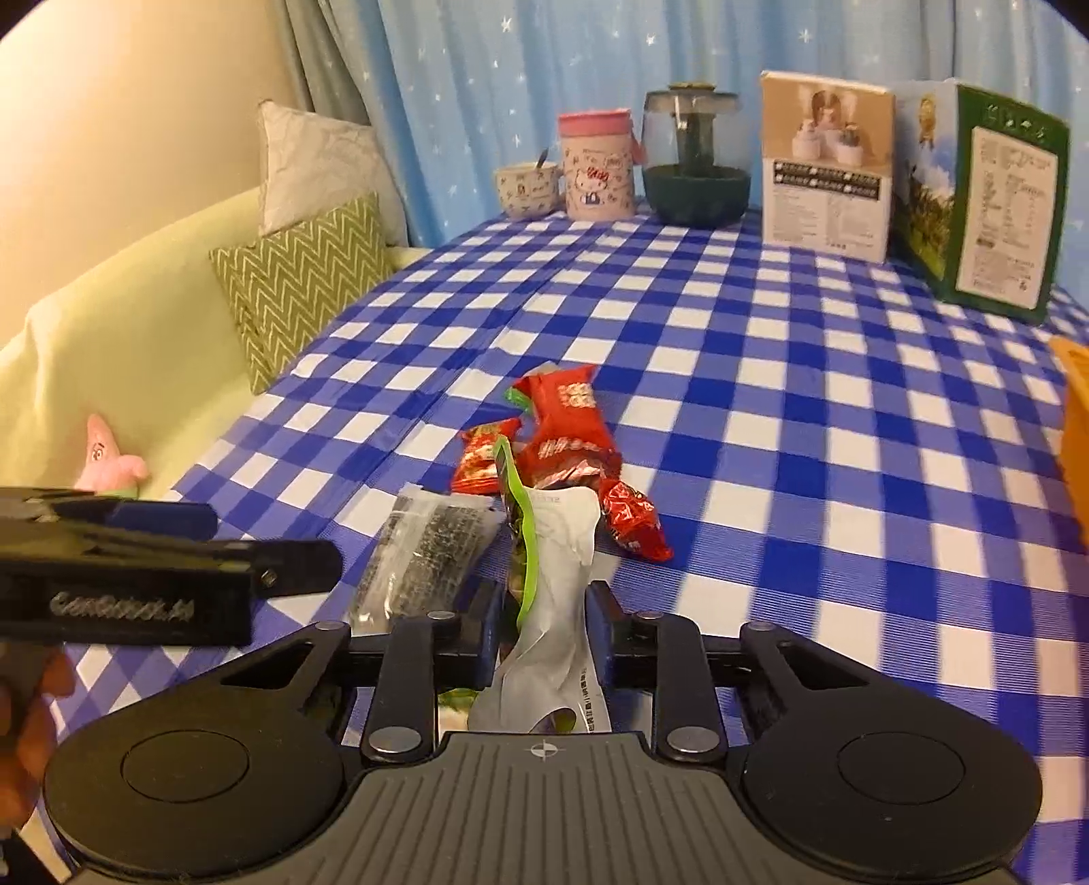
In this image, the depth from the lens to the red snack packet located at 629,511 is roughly 0.196 m.
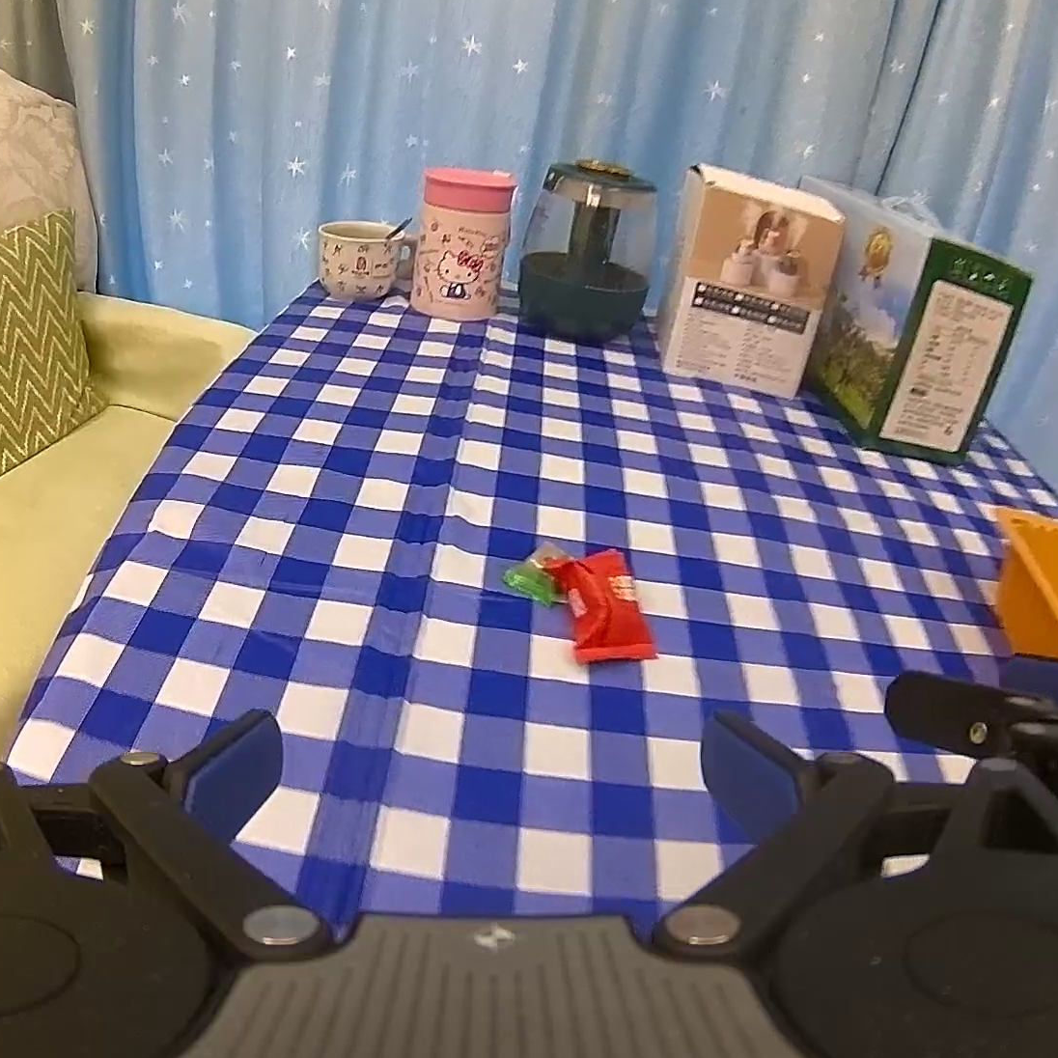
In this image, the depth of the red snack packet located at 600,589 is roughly 0.349 m.
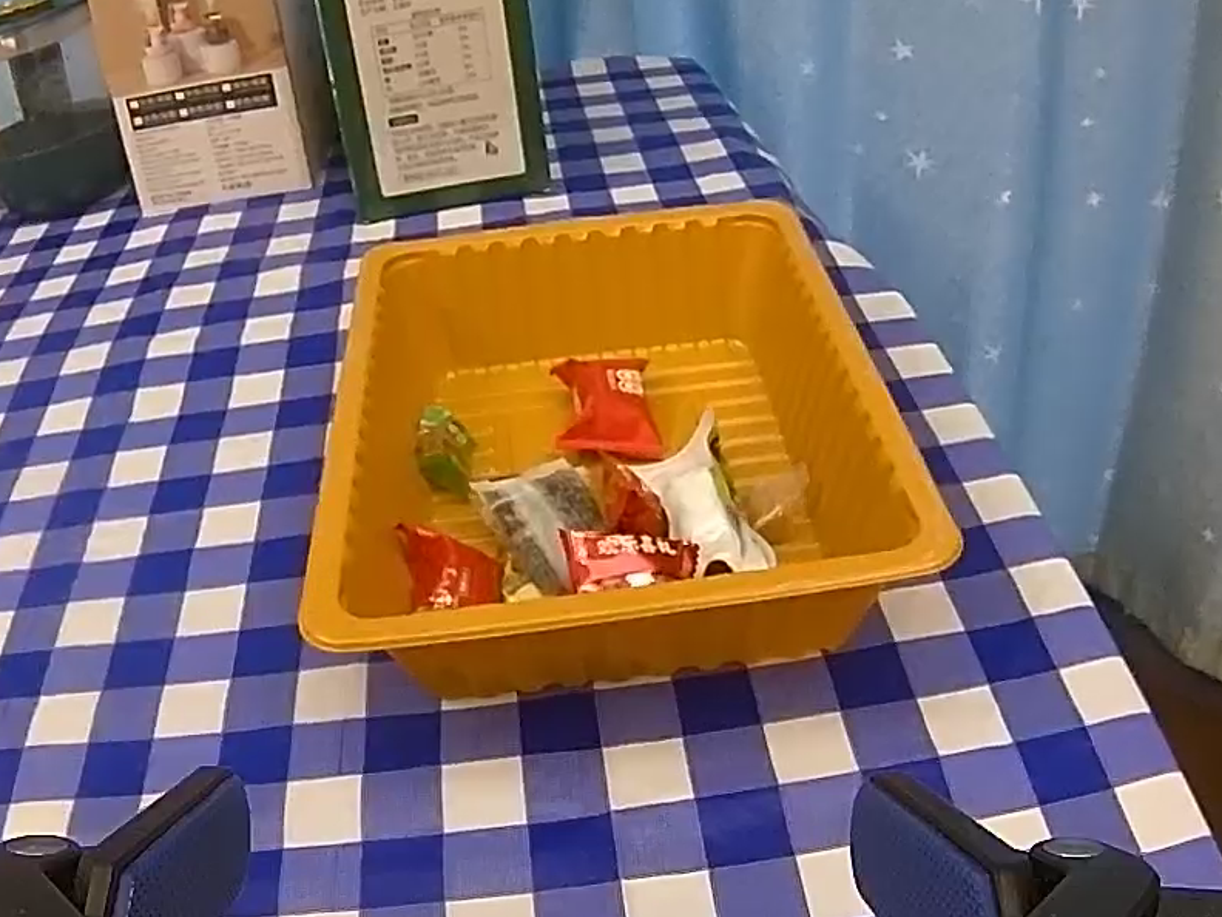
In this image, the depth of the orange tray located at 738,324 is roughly 0.568 m.
